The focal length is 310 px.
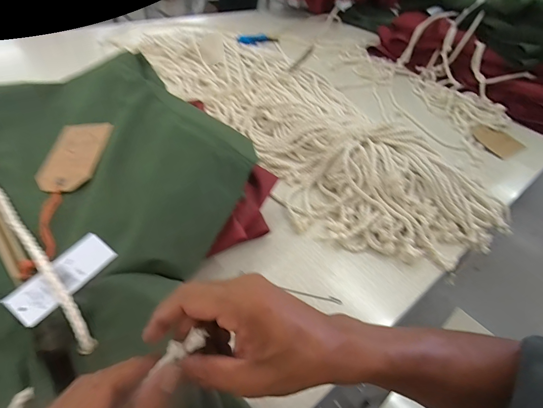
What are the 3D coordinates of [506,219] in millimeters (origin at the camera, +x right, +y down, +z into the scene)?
(407, 27, 532)

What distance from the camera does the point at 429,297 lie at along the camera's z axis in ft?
4.045

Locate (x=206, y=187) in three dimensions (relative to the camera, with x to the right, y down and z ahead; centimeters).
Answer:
(-7.3, -1.9, 34.3)

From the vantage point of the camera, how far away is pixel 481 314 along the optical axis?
5.691 ft

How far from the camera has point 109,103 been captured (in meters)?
0.391

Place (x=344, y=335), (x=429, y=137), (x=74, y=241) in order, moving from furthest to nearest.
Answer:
(x=429, y=137) → (x=74, y=241) → (x=344, y=335)

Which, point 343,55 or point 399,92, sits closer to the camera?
point 399,92

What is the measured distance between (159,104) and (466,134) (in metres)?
0.676

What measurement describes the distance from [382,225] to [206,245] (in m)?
0.251

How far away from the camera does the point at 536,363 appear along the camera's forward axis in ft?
0.807

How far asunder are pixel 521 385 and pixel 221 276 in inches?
11.98

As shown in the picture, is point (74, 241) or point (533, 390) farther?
point (74, 241)

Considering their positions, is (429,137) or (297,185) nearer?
(297,185)

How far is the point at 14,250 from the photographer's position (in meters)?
0.281

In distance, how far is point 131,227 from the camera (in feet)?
0.993

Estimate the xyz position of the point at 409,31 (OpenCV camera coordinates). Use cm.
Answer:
(41.4, -51.4, 91.9)

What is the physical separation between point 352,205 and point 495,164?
0.397 meters

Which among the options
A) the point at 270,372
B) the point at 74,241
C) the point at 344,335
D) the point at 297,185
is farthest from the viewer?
the point at 297,185

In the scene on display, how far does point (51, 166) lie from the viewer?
340mm

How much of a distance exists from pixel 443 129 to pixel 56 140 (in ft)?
2.505

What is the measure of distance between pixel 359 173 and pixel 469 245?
0.651 feet

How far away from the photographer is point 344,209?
1.562 ft

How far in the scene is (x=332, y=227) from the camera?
1.495ft
